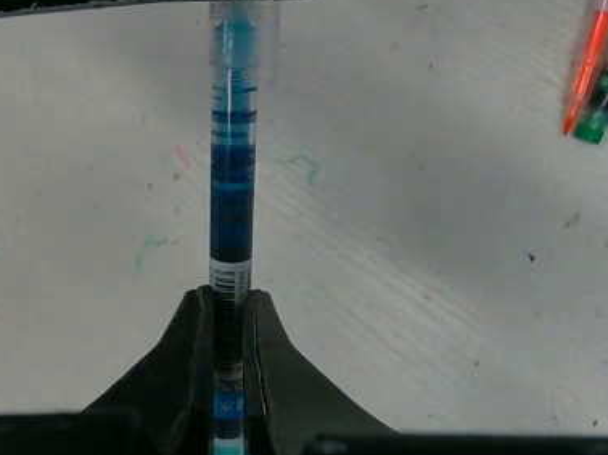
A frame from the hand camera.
(1) From the camera's point of view, is the surface at column 248, row 340 more than 30 cm away? Write 1 for yes and 0 for no.
Solution: 0
(2) I want to know how far the surface at column 87, row 89 is from the surface at column 410, row 2.
Solution: The distance is about 16.4 cm.
(3) From the camera, how far is the surface at column 509, row 262?
Solution: I'd say 26.0 cm.
(4) For this image, determine the depth of the surface at column 160, row 365.
Solution: Around 9.5 cm.
(5) Tell me the distance from the viewpoint to the surface at column 354, row 114.
Solution: Its depth is about 27.0 cm.
(6) Which is the more distant of the surface at column 87, row 89 and the surface at column 410, row 2?
Solution: Farther: the surface at column 87, row 89
(7) i need the depth for the surface at column 484, row 172
Solution: Around 25.8 cm.
